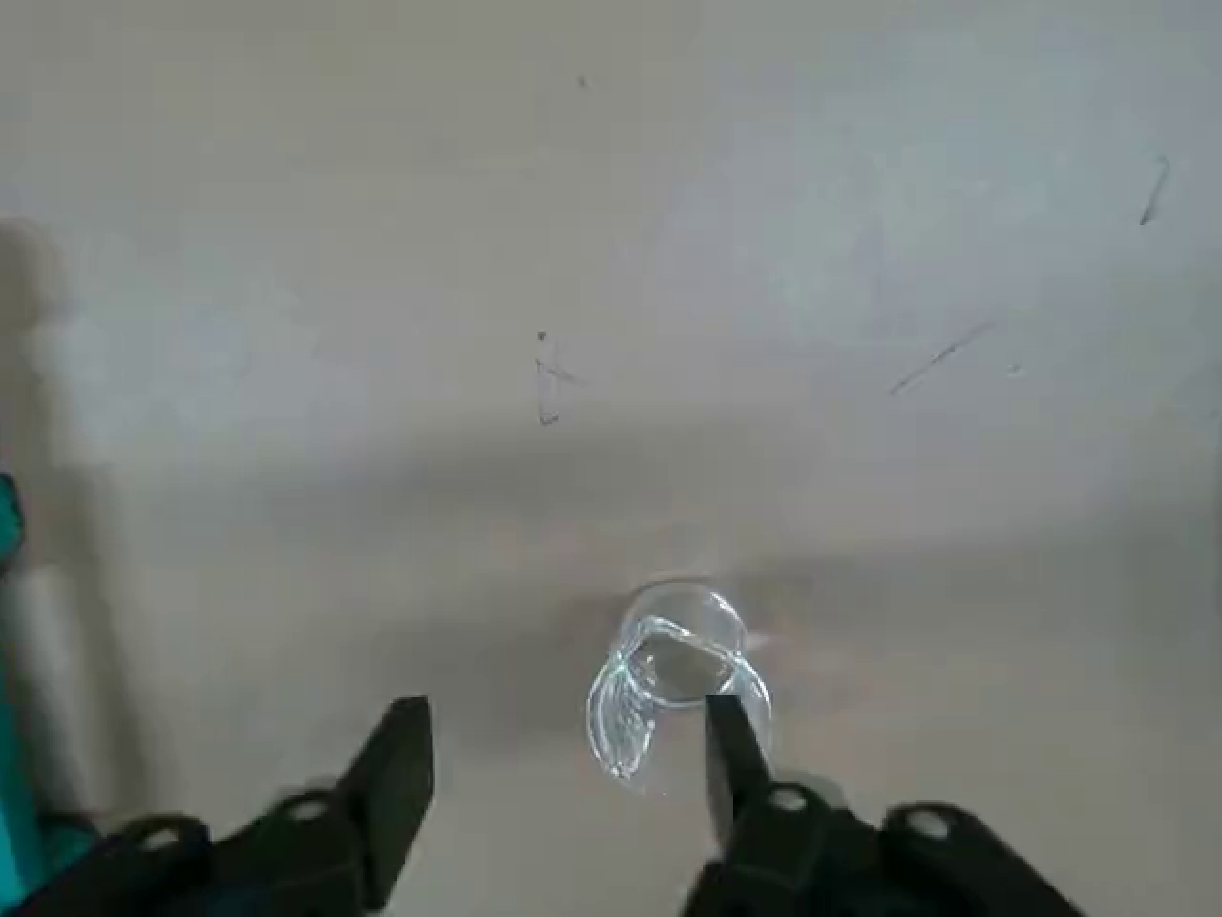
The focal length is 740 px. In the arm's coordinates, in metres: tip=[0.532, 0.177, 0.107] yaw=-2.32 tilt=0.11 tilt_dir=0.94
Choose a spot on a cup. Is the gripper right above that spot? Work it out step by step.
Cup: at (669, 682)
Going straight down, the gripper lands at: (621, 584)
Offset right in the image: about 0.016 m
Offset up in the image: about -0.035 m
Image right, in the arm's axes = (cos(yaw), sin(yaw)) = (cos(-2.32), sin(-2.32)) = (-0.681, -0.732)
Image up, in the arm's axes = (-sin(yaw), cos(yaw)) = (0.732, -0.681)
Move = offset right * image right + offset up * image up = 0.016 * (-0.681, -0.732) + (-0.035) * (0.732, -0.681) = (-0.037, 0.012) m
Target = tip + move = (0.532, 0.177) + (-0.037, 0.012) = (0.495, 0.189) m
Distance to move = sqrt((-0.037)^2 + 0.012^2) = 0.039 m
Lined up (within 0.02 m)? 0.039 >= 0.02, so no
